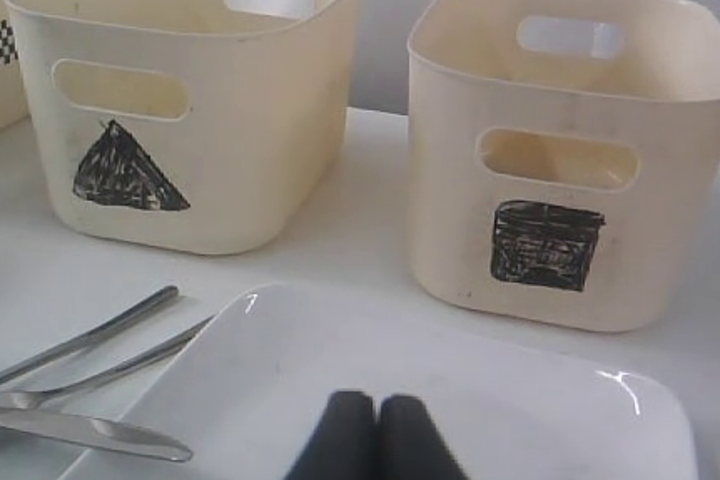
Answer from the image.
Measured sideways from the fingers, the position of the square bin @ [565, 166] is thirteen centimetres to the right.
The side offset from the fingertips to the white plate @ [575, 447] works out to nine centimetres to the right.
